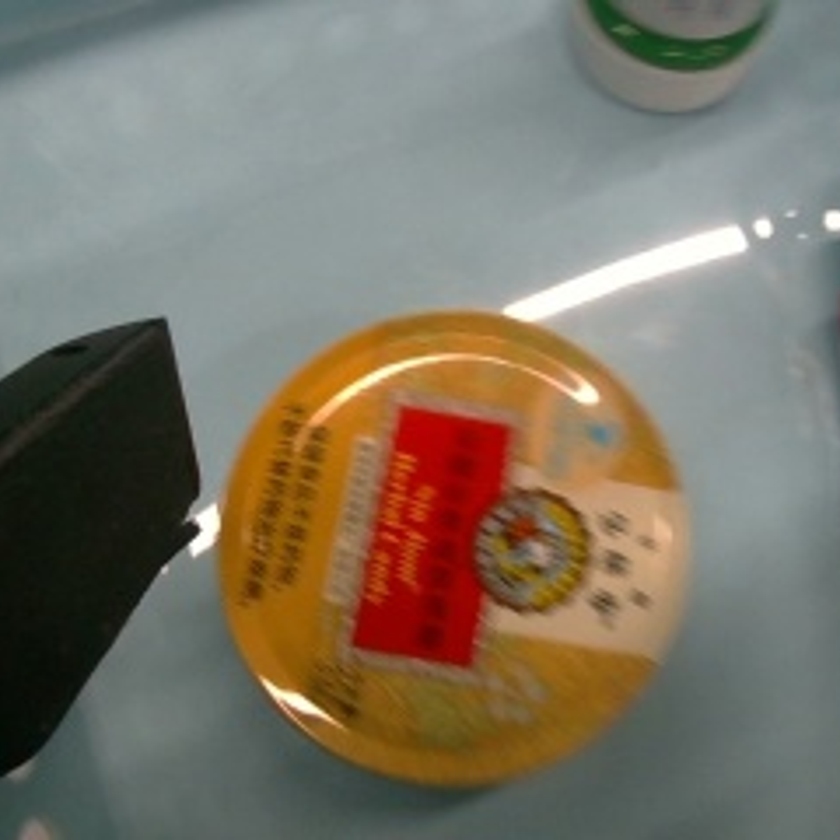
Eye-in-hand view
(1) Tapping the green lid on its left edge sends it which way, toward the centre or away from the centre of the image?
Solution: away from the centre
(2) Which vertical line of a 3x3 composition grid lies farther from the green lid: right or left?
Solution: left
